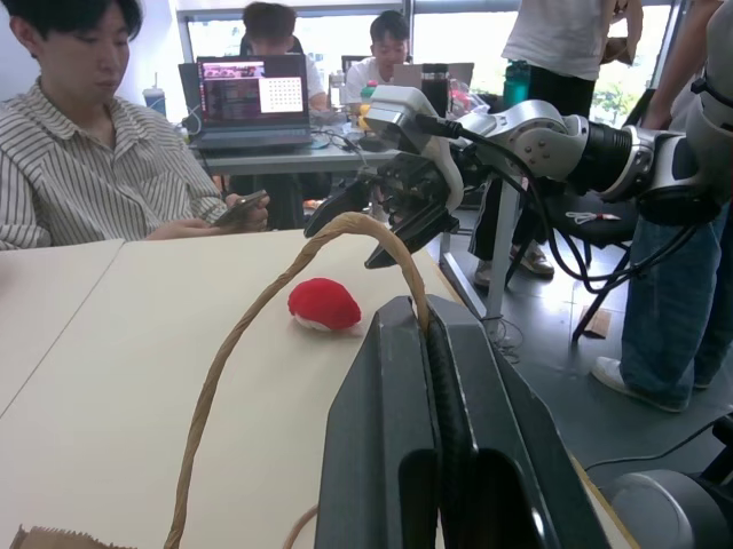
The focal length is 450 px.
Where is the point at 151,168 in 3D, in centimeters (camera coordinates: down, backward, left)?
(-21.5, -91.3, 44.6)

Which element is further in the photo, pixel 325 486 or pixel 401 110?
pixel 401 110

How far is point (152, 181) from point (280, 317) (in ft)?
2.13

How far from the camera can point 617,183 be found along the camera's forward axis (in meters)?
0.39

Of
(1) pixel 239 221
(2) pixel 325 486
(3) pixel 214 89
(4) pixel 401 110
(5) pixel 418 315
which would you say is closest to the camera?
(2) pixel 325 486

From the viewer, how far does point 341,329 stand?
1.340 ft

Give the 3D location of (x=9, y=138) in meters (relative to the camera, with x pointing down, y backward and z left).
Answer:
(-0.231, -0.760, 0.619)

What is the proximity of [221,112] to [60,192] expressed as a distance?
581 millimetres

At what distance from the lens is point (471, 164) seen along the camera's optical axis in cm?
39.7

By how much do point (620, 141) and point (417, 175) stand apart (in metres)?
0.18

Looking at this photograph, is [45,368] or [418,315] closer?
[418,315]

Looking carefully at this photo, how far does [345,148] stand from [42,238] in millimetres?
752

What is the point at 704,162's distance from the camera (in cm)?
34.1

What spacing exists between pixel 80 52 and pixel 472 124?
2.469 ft

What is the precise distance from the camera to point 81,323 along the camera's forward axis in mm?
439

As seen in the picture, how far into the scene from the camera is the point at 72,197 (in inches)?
31.97

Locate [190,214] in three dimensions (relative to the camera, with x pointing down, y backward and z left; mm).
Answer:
(-125, -949, 379)

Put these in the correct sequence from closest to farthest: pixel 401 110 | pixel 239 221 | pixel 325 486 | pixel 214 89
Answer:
1. pixel 325 486
2. pixel 401 110
3. pixel 239 221
4. pixel 214 89

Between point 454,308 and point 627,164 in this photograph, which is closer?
point 454,308

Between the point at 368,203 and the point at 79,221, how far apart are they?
66.7 centimetres

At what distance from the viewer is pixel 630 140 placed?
37.9 centimetres

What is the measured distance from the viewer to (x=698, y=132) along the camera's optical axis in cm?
33.2

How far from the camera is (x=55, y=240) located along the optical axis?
80.2 cm
